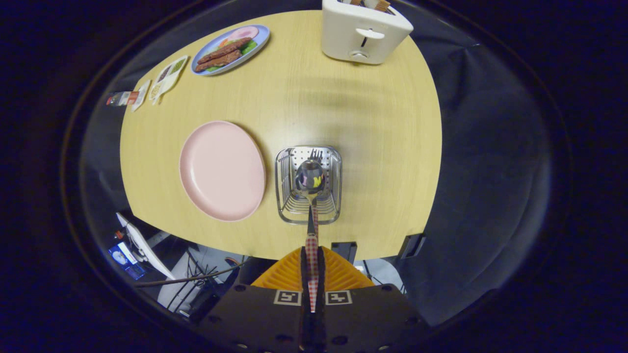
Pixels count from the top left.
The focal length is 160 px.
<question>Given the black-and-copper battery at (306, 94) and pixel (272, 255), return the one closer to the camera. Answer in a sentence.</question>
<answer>This photo doesn't show any black-and-copper battery.</answer>
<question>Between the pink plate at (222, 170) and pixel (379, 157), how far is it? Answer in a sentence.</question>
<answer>The distance separating pixel (379, 157) and the pink plate at (222, 170) is roughly 300 mm.</answer>
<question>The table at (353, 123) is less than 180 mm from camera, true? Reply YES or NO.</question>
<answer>NO</answer>
